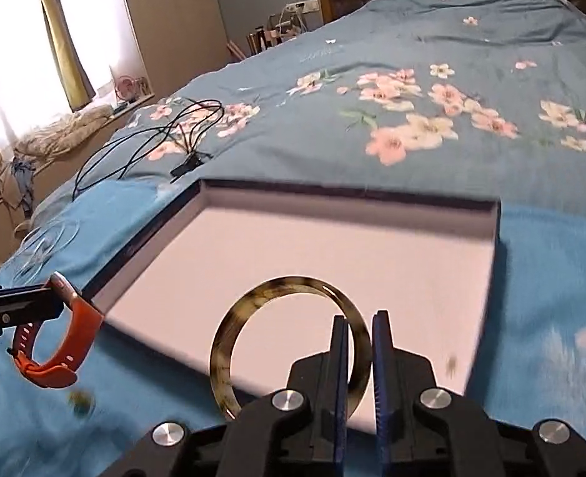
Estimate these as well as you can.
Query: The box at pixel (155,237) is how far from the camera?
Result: approximately 35.8 centimeters
